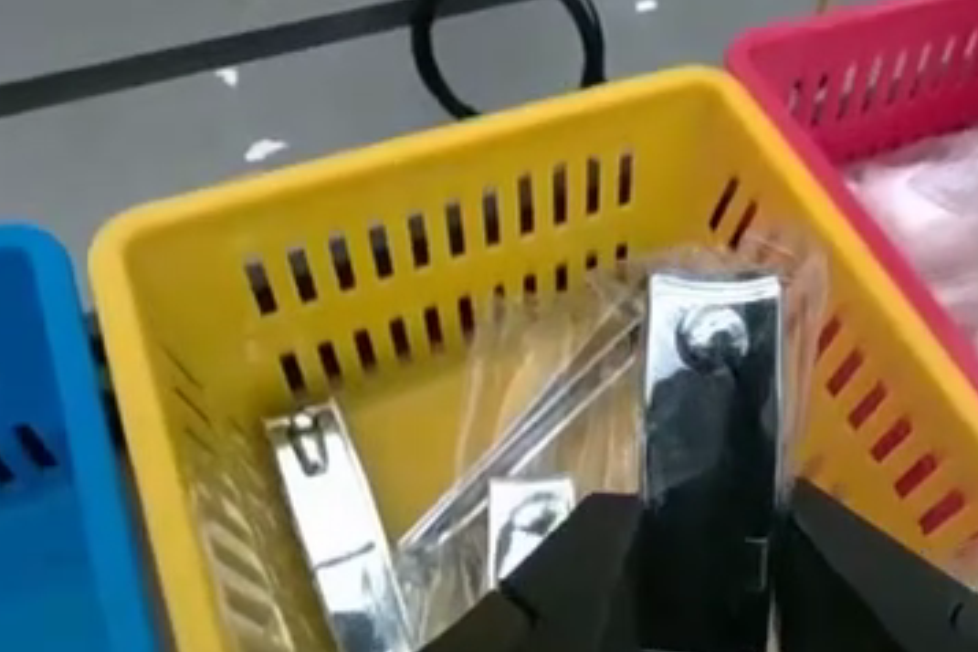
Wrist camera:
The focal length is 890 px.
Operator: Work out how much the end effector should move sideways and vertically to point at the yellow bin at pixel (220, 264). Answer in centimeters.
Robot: Jog 7.6 cm left and 2.0 cm up.
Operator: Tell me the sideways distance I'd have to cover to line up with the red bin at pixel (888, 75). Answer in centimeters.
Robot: 4.7 cm right to line up with the red bin at pixel (888, 75).
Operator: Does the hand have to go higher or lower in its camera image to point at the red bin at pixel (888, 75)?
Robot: Up, toward the red bin at pixel (888, 75).
